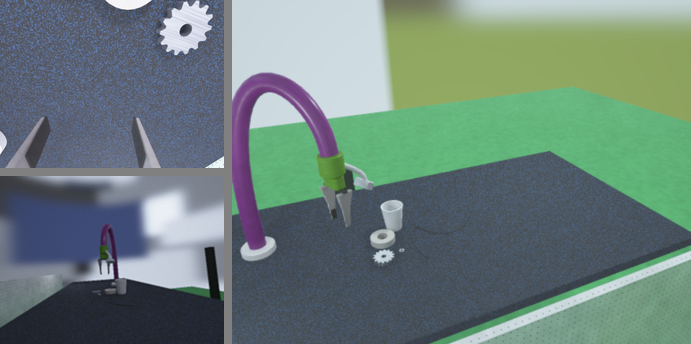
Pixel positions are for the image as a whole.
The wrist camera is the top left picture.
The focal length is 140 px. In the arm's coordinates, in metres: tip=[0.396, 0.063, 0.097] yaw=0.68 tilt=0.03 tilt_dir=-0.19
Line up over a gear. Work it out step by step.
Gear: at (191, 29)
Going straight down, the gripper lands at: (95, 64)
Error right in the picture ≈ 0.110 m
Error up in the picture ≈ 0.050 m
Picture right, in the arm's axes = (cos(yaw), sin(yaw)) = (cos(0.68), sin(0.68)) = (0.778, 0.629)
Picture up, in the arm's axes = (-sin(yaw), cos(yaw)) = (-0.629, 0.778)
Move = error right × picture right + error up × picture up = 0.110 × (0.778, 0.629) + 0.050 × (-0.629, 0.778) = (0.054, 0.108) m
Target = tip + move = (0.396, 0.063) + (0.054, 0.108) = (0.450, 0.171) m
Length of the move = √(0.054² + 0.108²) = 0.121 m
Lined up before moving (within 0.02 m)? 0.121 ≥ 0.02, so no
